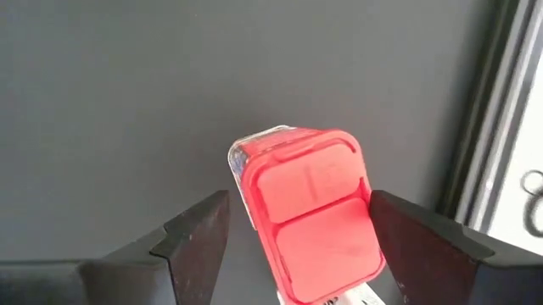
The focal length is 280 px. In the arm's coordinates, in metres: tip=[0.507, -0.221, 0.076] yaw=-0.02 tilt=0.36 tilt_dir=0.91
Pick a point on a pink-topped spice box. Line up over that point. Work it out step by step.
Pink-topped spice box: at (310, 212)
Where the gripper would land: (299, 200)
Gap right in the image ≈ 0.002 m
Gap up in the image ≈ -0.002 m
Image right, in the arm's axes = (cos(yaw), sin(yaw)) = (cos(-0.02), sin(-0.02)) = (1.000, -0.020)
Image up, in the arm's axes = (-sin(yaw), cos(yaw)) = (0.020, 1.000)
Move = gap right × image right + gap up × image up = 0.002 × (1.000, -0.020) + (-0.002) × (0.020, 1.000) = (0.002, -0.002) m
New position = tip + move = (0.507, -0.221) + (0.002, -0.002) = (0.509, -0.223) m
Distance to move = √(0.002² + (-0.002)²) = 0.003 m
Lined up before the move (within 0.02 m)? 0.003 < 0.02, so yes
